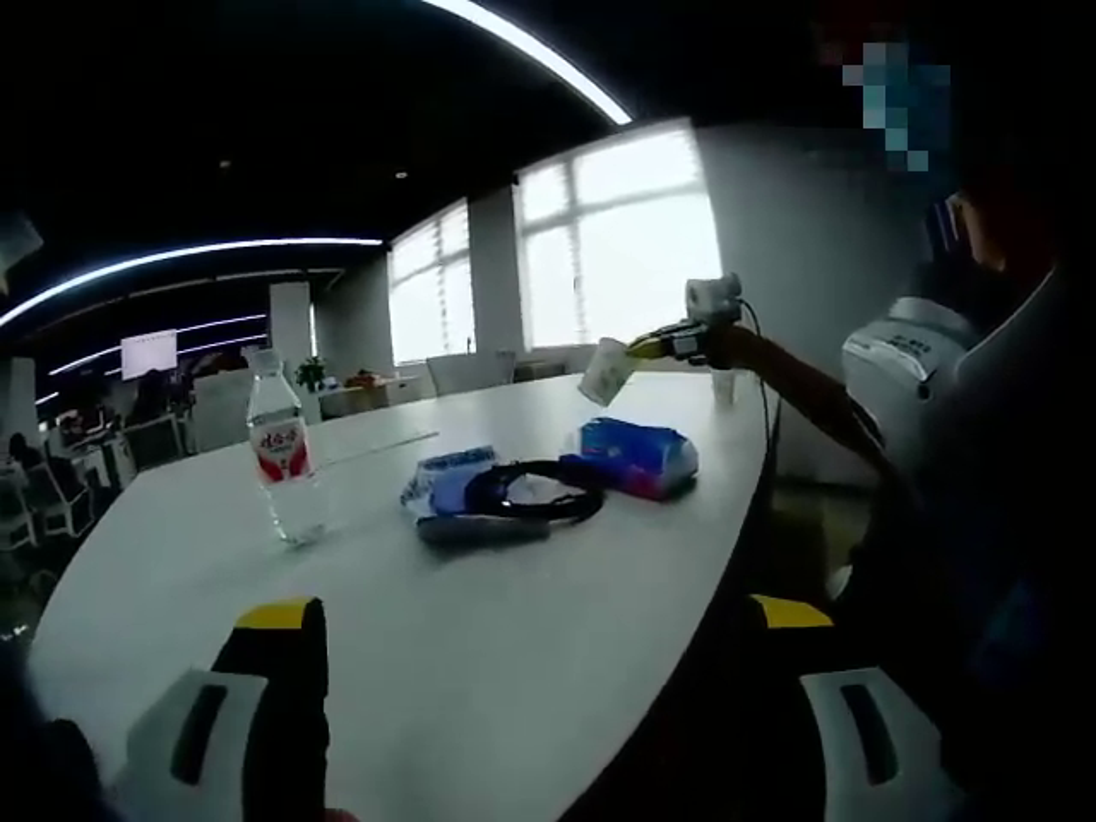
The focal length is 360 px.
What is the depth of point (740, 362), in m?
0.476
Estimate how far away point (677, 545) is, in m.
0.248
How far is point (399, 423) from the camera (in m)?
0.851
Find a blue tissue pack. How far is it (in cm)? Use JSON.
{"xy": [637, 456], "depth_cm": 35.8}
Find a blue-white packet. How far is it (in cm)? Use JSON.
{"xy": [442, 485], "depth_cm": 37.2}
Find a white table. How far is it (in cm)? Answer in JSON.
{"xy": [430, 651], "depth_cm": 15.9}
